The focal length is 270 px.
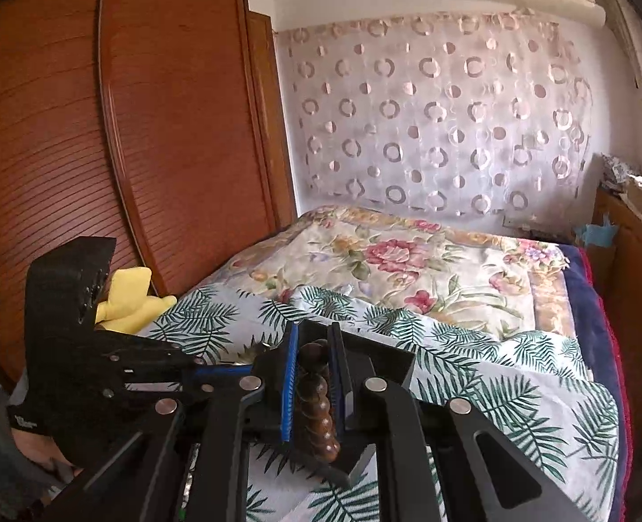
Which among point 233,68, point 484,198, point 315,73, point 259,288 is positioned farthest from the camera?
point 315,73

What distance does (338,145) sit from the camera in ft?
6.686

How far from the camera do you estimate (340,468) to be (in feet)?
0.492

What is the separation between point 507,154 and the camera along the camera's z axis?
4.696ft

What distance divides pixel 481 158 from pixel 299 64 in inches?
62.16

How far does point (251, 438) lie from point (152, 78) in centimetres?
109.2

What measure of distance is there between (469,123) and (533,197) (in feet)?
2.227

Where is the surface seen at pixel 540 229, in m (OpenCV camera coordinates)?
(1.596, -0.228, 1.507)

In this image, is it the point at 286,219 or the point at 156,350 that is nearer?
the point at 156,350

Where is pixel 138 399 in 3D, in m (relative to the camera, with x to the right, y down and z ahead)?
(-0.100, 0.077, 0.112)

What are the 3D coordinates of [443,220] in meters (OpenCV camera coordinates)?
(0.927, -0.304, 1.904)

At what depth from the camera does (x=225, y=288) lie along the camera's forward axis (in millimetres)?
475

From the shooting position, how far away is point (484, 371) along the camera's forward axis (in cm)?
25.2

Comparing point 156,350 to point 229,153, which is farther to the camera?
point 229,153

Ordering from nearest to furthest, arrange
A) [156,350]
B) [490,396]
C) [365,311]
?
[156,350], [490,396], [365,311]

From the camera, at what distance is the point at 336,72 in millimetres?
1725

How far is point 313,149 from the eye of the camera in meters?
2.154

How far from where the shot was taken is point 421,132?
1.676m

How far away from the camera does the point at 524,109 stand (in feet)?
3.963

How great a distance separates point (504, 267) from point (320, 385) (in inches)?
42.59

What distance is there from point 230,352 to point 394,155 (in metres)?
1.892

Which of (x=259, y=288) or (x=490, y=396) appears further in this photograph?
(x=259, y=288)

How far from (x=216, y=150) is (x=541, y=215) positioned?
2069mm
